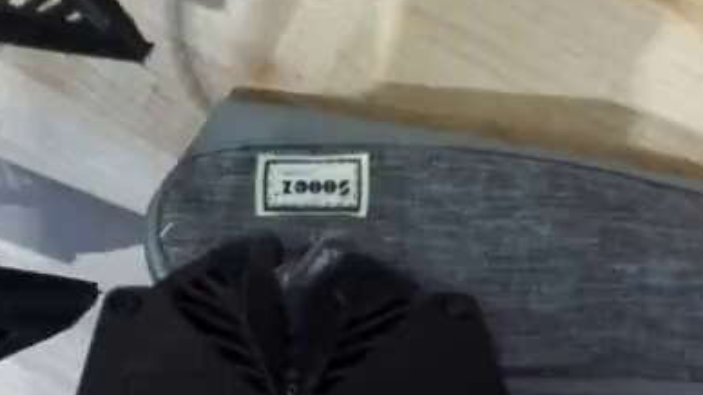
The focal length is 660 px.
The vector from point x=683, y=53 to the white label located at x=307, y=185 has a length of 13 centimetres.
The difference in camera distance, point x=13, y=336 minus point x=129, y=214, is -6 centimetres.
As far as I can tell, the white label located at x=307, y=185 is 22 centimetres from the camera.
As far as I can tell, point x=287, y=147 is 22 centimetres from the camera.
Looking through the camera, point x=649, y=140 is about 24 centimetres away.
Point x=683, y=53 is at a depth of 23 centimetres.
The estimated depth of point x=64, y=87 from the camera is 25 centimetres.
